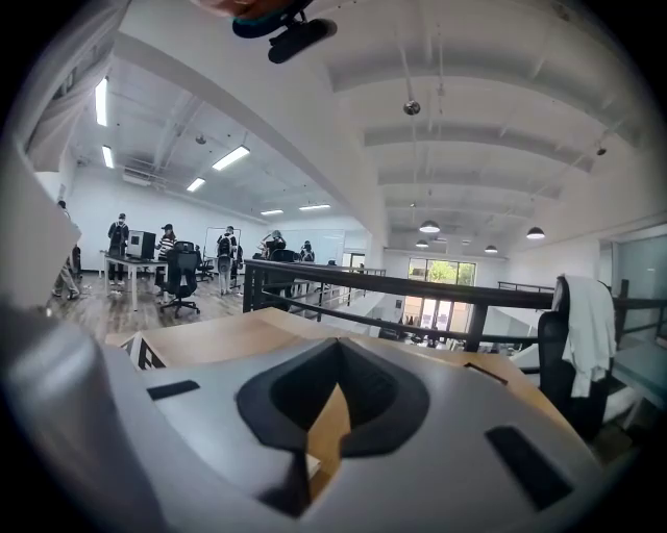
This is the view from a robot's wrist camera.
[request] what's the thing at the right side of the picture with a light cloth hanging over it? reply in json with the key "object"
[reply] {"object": "chair"}
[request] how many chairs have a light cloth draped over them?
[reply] there is one chair with a light cloth draped over it.
[request] Pixel 213,209 is how far from the camera? Round it.
[reply] 4.7 m.
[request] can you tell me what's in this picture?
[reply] it's a fisheye view of a bright white office-like space with a gray gripper in the foreground, wooden desks, dark railings, office chairs and several people standing in the background.
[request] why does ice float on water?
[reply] ice floats because water expands as it freezes, making ice less dense than liquid water.
